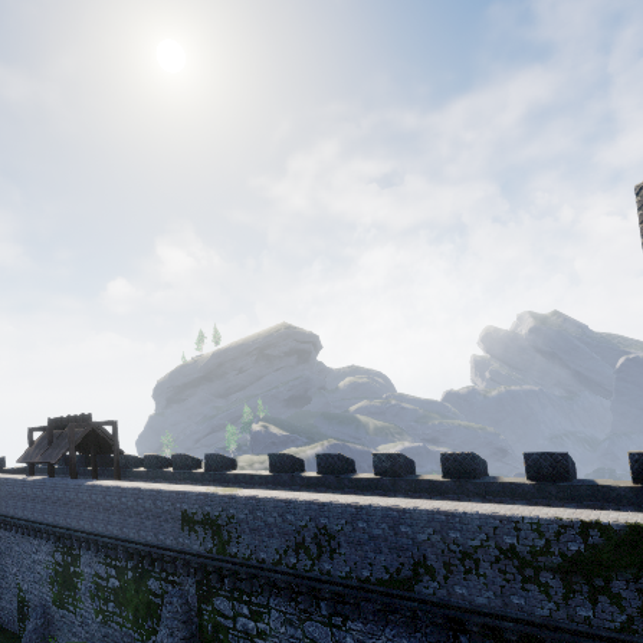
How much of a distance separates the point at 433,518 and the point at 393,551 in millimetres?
1781

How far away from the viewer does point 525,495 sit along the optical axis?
48.6 ft

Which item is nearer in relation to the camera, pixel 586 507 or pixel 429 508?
pixel 429 508

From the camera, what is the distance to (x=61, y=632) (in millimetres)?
25941

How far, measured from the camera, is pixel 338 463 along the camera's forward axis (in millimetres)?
19679

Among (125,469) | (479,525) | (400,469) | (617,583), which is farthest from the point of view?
(125,469)

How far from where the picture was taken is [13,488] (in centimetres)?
3006

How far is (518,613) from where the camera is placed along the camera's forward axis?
10953 mm

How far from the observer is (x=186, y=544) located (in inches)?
744

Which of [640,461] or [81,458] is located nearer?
[640,461]

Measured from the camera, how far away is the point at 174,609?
748 inches

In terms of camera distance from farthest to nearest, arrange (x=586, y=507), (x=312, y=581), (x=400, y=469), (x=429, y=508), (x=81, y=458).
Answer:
(x=81, y=458), (x=400, y=469), (x=312, y=581), (x=586, y=507), (x=429, y=508)

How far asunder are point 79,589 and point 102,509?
6349 mm

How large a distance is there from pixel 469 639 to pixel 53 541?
25.7 m

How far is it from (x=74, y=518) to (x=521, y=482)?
2363cm

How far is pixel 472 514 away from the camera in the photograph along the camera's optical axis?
11926mm

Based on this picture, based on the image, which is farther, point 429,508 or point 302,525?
point 302,525

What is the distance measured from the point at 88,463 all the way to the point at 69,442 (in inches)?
264

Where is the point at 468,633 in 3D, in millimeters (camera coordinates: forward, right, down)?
(12085, 4126, 8850)

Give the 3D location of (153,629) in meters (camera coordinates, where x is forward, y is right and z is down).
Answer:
(20.61, -8.08, 14.89)

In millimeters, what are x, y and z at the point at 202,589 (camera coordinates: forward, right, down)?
(18786, -5175, 11700)

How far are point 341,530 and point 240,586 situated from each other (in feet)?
20.7

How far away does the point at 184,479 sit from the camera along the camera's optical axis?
1004 inches
